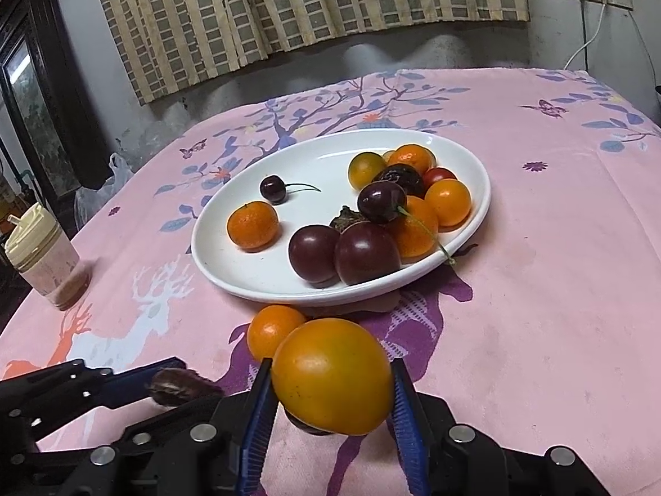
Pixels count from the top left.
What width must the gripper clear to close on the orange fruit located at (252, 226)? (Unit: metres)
Probably around 0.044 metres.
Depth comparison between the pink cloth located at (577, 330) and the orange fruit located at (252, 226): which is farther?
The orange fruit is farther.
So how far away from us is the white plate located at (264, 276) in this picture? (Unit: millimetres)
264 millimetres.
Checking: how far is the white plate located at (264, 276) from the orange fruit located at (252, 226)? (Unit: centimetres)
Just about 4.5 centimetres.
